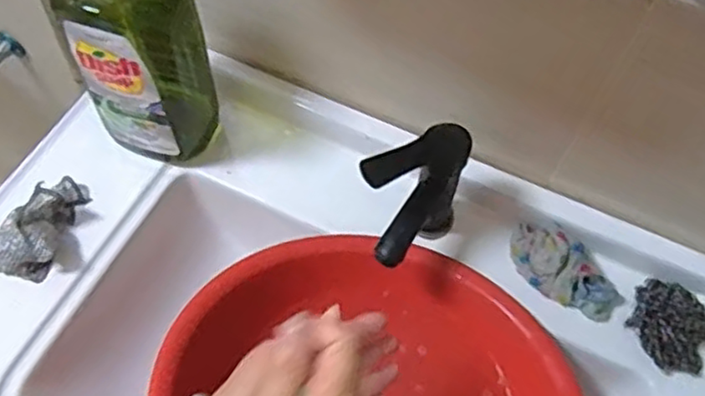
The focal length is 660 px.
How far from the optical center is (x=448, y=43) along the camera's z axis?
0.680 m

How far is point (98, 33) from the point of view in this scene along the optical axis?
55.1cm

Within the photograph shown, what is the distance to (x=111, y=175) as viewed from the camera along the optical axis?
0.719 metres

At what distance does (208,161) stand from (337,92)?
0.542 ft

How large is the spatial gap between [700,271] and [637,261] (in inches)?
2.25

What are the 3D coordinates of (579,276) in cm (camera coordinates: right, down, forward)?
(21.8, 7.6, 63.3)

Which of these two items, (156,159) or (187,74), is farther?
(156,159)

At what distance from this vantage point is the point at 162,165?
28.42 inches

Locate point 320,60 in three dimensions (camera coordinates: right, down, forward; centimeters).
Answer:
(-3.4, -14.7, 71.3)

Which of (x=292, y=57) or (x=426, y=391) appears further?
(x=292, y=57)

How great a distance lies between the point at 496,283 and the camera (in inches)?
26.61

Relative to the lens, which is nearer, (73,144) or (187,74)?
(187,74)

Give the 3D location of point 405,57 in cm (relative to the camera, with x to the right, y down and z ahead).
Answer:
(5.5, -14.8, 70.0)

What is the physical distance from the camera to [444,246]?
686 mm

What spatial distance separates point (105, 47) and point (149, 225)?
0.665 feet

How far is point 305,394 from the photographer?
0.394m

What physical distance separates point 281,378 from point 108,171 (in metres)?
0.415

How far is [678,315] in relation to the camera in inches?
23.85

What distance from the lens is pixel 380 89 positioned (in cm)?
72.3

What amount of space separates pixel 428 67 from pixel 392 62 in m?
0.039
